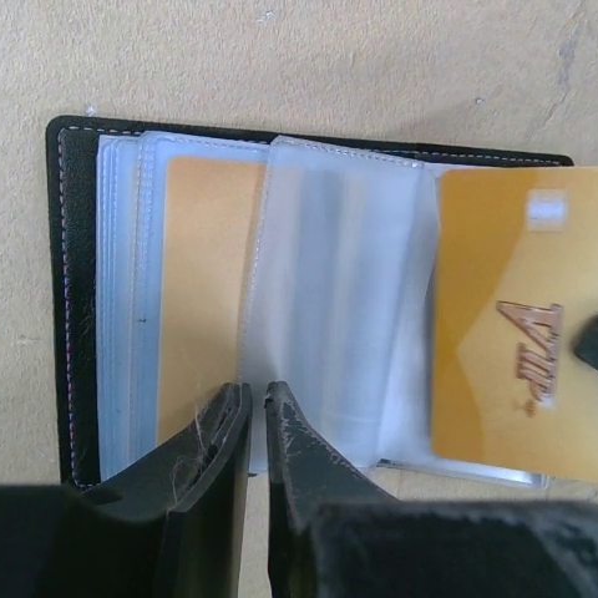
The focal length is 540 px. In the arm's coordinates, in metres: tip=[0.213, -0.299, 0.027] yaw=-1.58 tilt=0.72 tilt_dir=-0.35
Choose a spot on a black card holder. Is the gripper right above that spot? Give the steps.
Black card holder: at (72, 131)
Spot straight below the gripper: (244, 377)
Gap right in the picture: about -0.045 m
Gap up in the picture: about 0.069 m
Picture right, in the arm's axes = (cos(yaw), sin(yaw)) = (cos(-1.58), sin(-1.58)) = (-0.009, -1.000)
Picture up, in the arm's axes = (-sin(yaw), cos(yaw)) = (1.000, -0.009)
Move = gap right * picture right + gap up * picture up = -0.045 * (-0.009, -1.000) + 0.069 * (1.000, -0.009) = (0.069, 0.044) m
Target = tip + move = (0.213, -0.299) + (0.069, 0.044) = (0.282, -0.255) m
Distance to move = sqrt(0.069^2 + 0.044^2) = 0.082 m
Lined up (within 0.02 m)? 0.082 >= 0.02, so no
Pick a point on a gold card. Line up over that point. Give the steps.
Gold card: at (557, 233)
Spot straight below the gripper: (244, 377)
Gap right in the picture: about 0.072 m
Gap up in the picture: about 0.045 m
Picture right, in the arm's axes = (cos(yaw), sin(yaw)) = (cos(-1.58), sin(-1.58)) = (-0.009, -1.000)
Picture up, in the arm's axes = (-sin(yaw), cos(yaw)) = (1.000, -0.009)
Move = gap right * picture right + gap up * picture up = 0.072 * (-0.009, -1.000) + 0.045 * (1.000, -0.009) = (0.044, -0.072) m
Target = tip + move = (0.213, -0.299) + (0.044, -0.072) = (0.257, -0.371) m
Distance to move = sqrt(0.044^2 + (-0.072)^2) = 0.084 m
Lined up to begin with (within 0.02 m)? 0.084 >= 0.02, so no
